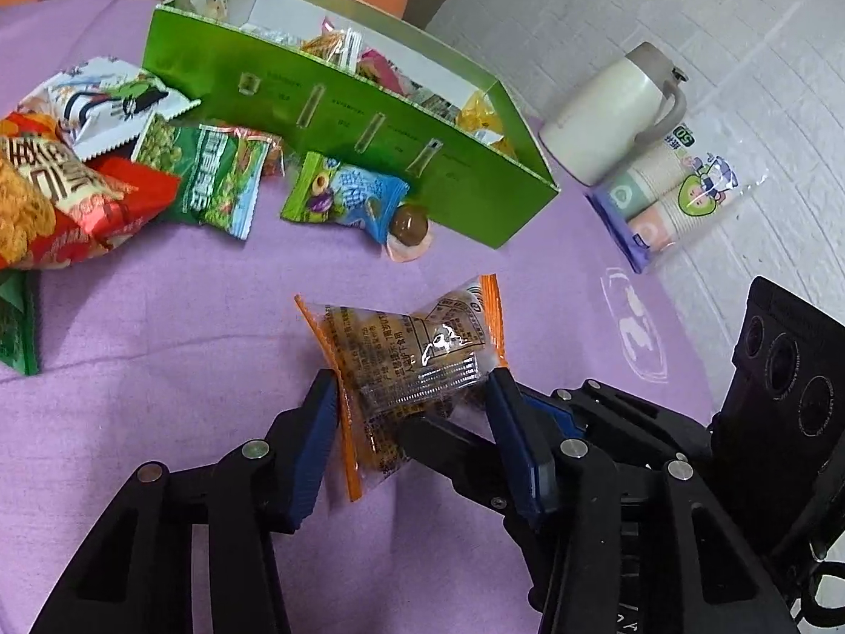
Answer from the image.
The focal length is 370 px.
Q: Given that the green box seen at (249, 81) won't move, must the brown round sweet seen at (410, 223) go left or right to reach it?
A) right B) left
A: B
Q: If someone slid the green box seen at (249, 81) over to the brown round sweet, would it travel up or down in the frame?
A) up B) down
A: B
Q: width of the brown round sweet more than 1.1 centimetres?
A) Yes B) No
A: A
